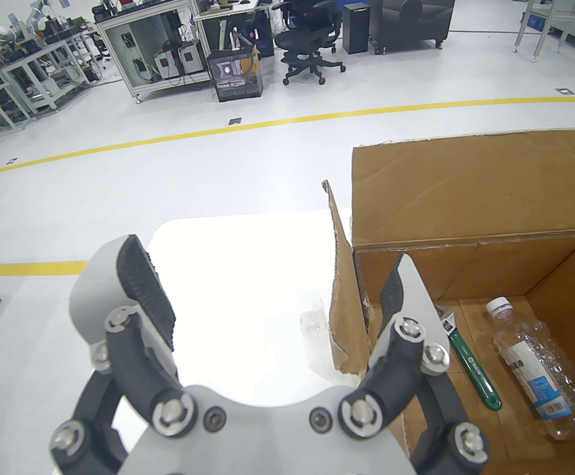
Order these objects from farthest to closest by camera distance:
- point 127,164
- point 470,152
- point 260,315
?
1. point 127,164
2. point 260,315
3. point 470,152

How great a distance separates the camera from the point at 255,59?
2.425 meters

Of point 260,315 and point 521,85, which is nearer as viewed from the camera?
point 260,315

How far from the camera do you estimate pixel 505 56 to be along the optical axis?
8.913ft

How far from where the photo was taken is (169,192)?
1.712 meters

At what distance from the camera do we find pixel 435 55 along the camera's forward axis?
2826 millimetres

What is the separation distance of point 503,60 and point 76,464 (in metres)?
4.018

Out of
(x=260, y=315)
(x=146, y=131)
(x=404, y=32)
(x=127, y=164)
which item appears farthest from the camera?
(x=404, y=32)

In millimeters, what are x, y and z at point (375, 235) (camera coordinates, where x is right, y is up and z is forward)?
(110, 2, 321)

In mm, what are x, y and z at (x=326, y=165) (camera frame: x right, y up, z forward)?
(260, 484, 1715)

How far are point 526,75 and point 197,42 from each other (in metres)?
3.344

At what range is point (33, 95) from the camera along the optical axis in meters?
3.103

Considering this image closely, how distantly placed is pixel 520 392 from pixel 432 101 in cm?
243.2

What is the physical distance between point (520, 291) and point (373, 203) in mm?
316

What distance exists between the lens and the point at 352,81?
2559mm

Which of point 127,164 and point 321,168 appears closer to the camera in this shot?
point 321,168

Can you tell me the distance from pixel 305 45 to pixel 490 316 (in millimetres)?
2959

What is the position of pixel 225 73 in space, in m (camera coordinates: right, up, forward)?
(-0.611, 1.637, 2.437)

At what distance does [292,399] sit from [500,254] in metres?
0.344

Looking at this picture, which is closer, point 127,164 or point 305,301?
point 305,301

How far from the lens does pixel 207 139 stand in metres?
2.122

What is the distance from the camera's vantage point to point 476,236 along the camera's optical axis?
311 mm

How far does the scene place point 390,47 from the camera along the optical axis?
2.962 metres
